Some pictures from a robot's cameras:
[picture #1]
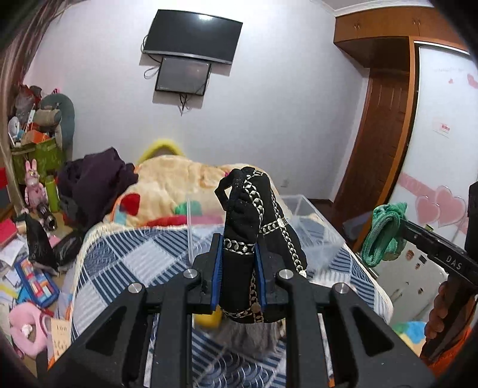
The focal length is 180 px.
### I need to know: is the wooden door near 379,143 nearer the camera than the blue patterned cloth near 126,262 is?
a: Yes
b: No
b: No

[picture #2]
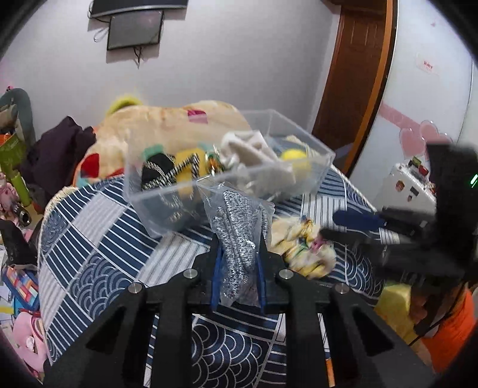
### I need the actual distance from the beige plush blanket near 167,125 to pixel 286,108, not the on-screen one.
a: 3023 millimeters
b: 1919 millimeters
b: 1919 millimeters

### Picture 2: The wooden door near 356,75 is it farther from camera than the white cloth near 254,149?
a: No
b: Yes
b: Yes

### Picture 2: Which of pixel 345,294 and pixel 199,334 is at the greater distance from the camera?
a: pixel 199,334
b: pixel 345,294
a: pixel 199,334

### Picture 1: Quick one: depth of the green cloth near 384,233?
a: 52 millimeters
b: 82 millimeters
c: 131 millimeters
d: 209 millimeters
c: 131 millimeters

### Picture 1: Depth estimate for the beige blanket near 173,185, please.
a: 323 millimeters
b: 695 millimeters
b: 695 millimeters

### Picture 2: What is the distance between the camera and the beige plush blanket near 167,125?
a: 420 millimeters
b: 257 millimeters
b: 257 millimeters

